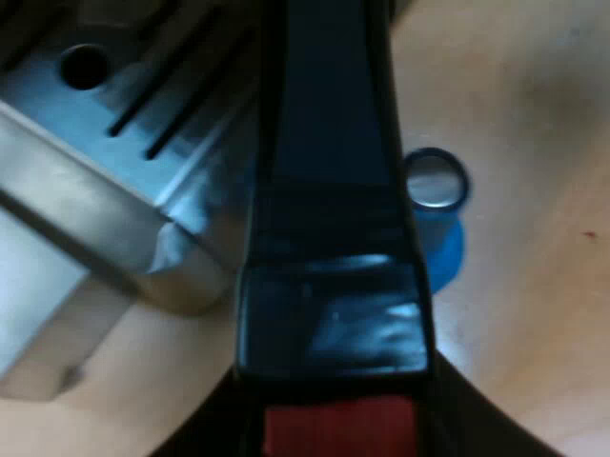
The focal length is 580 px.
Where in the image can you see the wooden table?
(534, 286)

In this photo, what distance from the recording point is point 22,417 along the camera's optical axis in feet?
0.753

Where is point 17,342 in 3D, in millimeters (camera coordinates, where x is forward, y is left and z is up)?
(188, 95, -32)

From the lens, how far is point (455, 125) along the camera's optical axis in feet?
0.876

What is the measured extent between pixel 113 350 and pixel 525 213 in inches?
7.23

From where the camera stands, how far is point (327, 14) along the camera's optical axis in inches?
3.57

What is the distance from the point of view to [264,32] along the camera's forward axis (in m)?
0.092

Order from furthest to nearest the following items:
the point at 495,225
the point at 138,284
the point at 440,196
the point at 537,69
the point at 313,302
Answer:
1. the point at 537,69
2. the point at 495,225
3. the point at 138,284
4. the point at 440,196
5. the point at 313,302

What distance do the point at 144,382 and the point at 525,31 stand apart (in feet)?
0.780

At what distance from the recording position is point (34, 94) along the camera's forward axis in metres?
0.207

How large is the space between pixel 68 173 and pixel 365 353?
0.160m

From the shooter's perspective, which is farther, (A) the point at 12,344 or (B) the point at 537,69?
(B) the point at 537,69

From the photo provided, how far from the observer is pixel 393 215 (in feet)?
0.265

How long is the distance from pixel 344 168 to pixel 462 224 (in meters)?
0.181

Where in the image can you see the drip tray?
(105, 114)

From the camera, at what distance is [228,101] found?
20.7 cm

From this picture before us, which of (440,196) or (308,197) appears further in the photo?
(440,196)

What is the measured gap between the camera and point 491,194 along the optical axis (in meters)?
0.256

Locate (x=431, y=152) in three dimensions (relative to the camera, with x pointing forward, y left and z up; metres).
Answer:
(0.187, -0.038, 0.029)

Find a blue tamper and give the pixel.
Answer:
(437, 205)
